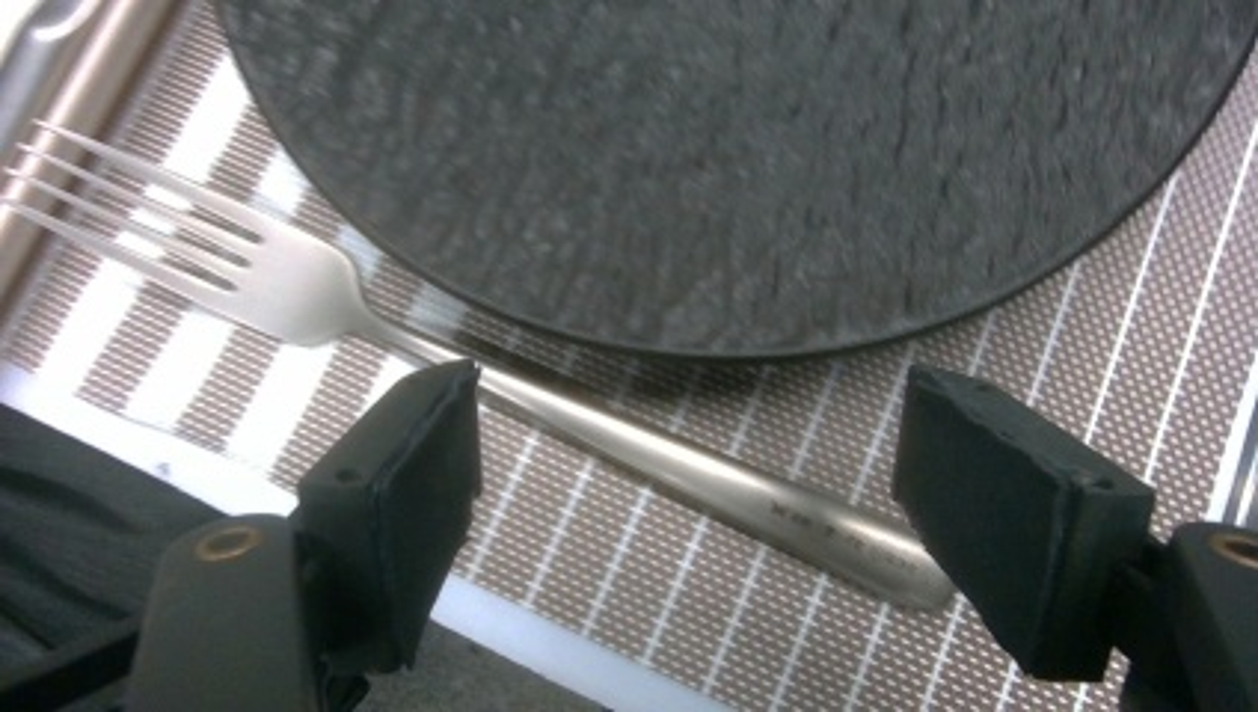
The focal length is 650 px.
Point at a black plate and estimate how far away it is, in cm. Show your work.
Pixel: (695, 179)
Edge pixels: (313, 179), (1161, 179)
Apparent span = 1161 - 313 = 848 px
True span: about 15.1 cm
Depth = focal length * true span / apparent span = 650 * 15.1 / 848 = 11.6 cm
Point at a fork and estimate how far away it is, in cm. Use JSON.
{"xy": [268, 274], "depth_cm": 13.9}
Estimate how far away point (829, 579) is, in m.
0.124
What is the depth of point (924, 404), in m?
0.087
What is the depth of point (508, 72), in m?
0.132
